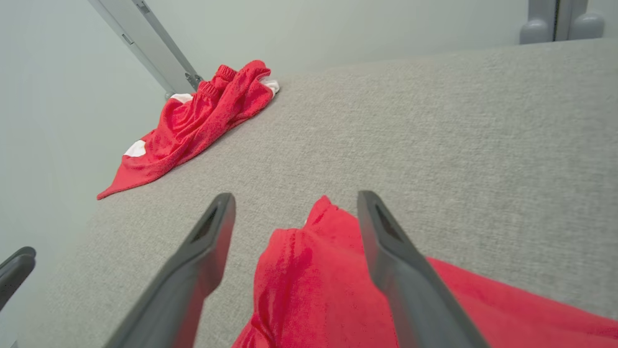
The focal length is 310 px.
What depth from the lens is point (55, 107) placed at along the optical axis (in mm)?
782

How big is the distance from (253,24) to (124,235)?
2.107 feet

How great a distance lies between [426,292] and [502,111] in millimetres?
211

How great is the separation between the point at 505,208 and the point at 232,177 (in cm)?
23.4

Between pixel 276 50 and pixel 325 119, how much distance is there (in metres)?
0.580

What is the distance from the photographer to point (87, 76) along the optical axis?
0.835 m

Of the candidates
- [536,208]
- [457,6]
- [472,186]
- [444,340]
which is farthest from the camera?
[457,6]

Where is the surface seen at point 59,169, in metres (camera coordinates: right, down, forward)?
(-0.710, -0.013, 0.807)

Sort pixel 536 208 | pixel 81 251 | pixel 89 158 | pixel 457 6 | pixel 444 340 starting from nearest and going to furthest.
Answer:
pixel 444 340 < pixel 536 208 < pixel 81 251 < pixel 457 6 < pixel 89 158

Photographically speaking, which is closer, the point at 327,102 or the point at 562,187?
the point at 562,187

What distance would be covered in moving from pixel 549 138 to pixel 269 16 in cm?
69.8

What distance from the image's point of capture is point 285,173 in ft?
0.929

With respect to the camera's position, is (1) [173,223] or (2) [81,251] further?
(2) [81,251]

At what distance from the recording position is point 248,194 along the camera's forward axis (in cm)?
28.5

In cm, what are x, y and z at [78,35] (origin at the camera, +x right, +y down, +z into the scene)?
(-65.1, -39.1, 80.3)

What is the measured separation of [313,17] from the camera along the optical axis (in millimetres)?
690

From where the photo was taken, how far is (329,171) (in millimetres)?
260

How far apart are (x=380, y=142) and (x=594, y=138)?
13.0 centimetres

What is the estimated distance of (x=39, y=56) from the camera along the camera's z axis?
741 millimetres

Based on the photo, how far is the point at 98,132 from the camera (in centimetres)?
87.3

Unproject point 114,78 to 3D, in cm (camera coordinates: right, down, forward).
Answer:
(-59.7, -29.5, 89.2)

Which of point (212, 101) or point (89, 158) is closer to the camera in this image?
point (212, 101)

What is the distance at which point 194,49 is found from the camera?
0.994 metres
